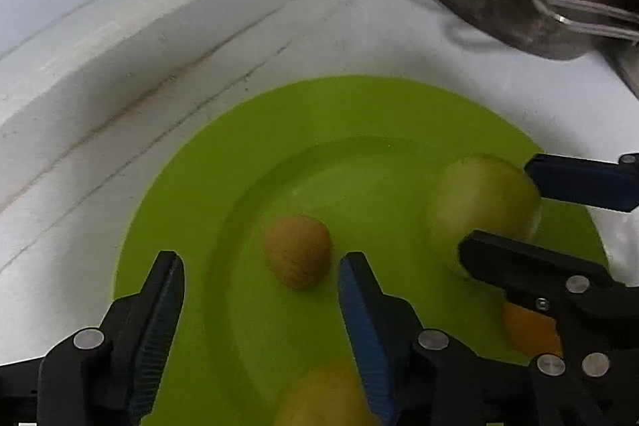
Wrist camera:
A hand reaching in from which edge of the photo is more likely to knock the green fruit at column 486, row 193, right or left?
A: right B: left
A
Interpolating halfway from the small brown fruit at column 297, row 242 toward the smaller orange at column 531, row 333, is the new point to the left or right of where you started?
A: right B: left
A
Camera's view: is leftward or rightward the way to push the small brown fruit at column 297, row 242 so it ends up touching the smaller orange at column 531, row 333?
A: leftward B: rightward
B
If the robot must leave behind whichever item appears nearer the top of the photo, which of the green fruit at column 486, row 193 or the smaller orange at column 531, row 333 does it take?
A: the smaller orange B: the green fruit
A
